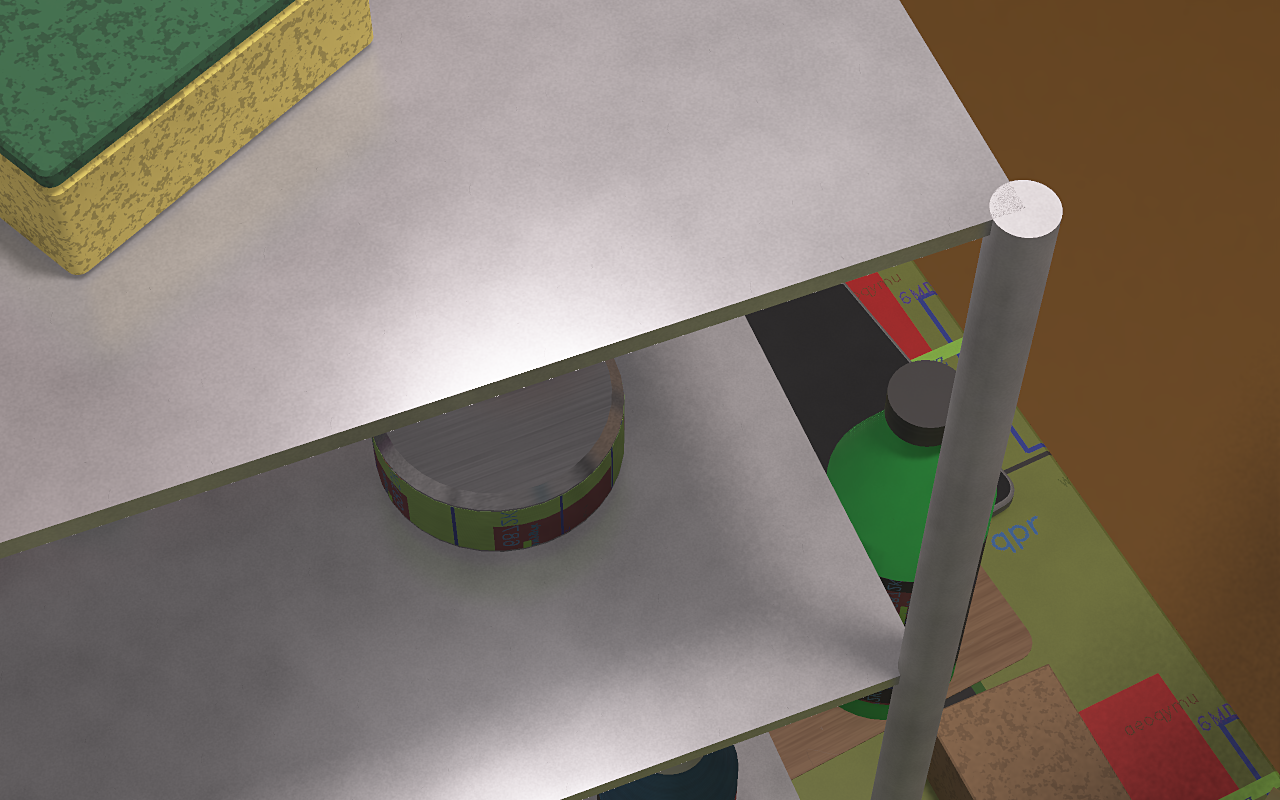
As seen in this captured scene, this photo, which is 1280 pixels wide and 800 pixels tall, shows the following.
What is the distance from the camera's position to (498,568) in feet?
2.69

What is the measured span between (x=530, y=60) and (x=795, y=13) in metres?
0.07

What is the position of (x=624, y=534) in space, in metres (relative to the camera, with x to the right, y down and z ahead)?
(-0.005, 0.045, 0.826)

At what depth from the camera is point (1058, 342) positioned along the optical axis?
2.16 metres

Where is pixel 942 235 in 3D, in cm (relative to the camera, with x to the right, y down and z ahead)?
(7.3, -3.9, 59.2)

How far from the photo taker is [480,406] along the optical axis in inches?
31.97

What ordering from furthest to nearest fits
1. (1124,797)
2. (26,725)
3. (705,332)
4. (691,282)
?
1. (1124,797)
2. (705,332)
3. (26,725)
4. (691,282)

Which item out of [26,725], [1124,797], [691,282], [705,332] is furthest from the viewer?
[1124,797]

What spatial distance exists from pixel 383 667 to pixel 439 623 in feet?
0.08

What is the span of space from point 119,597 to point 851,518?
11.31 inches

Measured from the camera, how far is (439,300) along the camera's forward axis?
0.58m

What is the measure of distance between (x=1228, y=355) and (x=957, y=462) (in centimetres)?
153.2

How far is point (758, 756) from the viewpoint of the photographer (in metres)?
1.05

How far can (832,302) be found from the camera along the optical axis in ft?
3.85

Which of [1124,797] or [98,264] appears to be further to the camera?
[1124,797]

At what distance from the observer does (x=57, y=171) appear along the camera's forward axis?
551 mm

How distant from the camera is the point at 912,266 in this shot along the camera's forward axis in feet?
3.92

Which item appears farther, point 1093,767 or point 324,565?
point 1093,767

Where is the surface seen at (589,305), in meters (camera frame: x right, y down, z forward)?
(-0.012, -0.022, 0.580)

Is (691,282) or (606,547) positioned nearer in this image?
(691,282)

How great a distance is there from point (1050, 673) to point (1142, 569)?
1035mm

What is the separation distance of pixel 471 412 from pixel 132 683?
0.459 ft

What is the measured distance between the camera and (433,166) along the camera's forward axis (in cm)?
60.3
